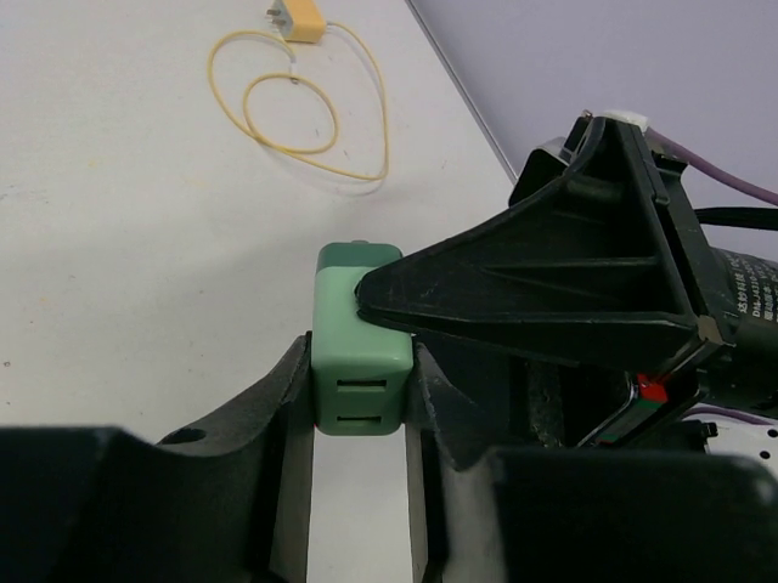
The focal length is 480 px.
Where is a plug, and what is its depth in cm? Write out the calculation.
Position in the image: (298, 18)
Opposite edges: (272, 21), (325, 21)
Span in the image = 325 - 272 = 53 px
Real span ≈ 5.6 cm
Depth = focal length × real span / span in the image = 480 × 5.6 / 53 = 50.7 cm
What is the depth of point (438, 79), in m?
0.667
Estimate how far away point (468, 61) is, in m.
0.745
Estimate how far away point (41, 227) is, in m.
0.310
